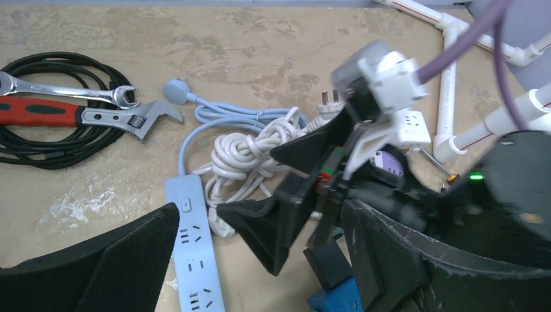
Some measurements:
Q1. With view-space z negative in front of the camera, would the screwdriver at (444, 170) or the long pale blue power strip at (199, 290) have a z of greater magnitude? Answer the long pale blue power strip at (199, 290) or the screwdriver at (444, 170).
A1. The screwdriver

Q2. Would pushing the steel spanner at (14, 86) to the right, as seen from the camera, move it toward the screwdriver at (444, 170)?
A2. Yes

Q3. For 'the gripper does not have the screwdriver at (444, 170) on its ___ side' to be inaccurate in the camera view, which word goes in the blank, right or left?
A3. Right

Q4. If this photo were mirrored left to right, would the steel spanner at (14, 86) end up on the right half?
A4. Yes

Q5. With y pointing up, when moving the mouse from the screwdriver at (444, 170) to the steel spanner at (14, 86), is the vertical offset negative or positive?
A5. Positive

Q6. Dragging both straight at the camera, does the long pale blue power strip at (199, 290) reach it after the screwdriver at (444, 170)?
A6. No

